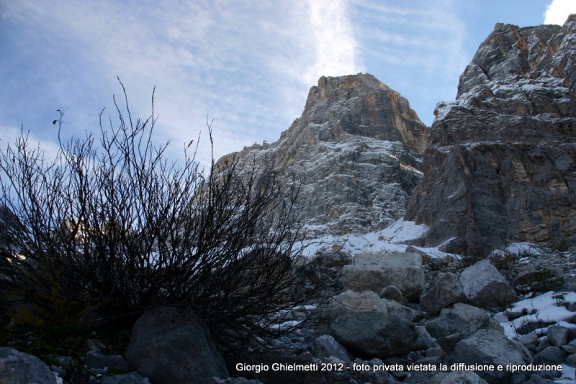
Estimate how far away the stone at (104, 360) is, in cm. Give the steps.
Endpoints: (84, 359), (128, 364)
Real span ~ 33.2 cm
Apparent span = sqrt((128 - 84)**2 + (364 - 359)**2) = 44 px
Focal length ~ 370 px
Distance from the camera = focal length * real span / apparent span = 370 * 33.2 / 44 = 279.2 cm
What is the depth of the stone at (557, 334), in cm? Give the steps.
Endpoints: (546, 335), (568, 335)
Real span ~ 24.6 cm
Apparent span = 568 - 546 = 22 px
Distance from the camera = focal length * real span / apparent span = 370 * 24.6 / 22 = 413.7 cm
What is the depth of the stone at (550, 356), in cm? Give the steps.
Endpoints: (535, 356), (566, 356)
Real span ~ 32.6 cm
Apparent span = 566 - 535 = 31 px
Distance from the camera = focal length * real span / apparent span = 370 * 32.6 / 31 = 389.1 cm
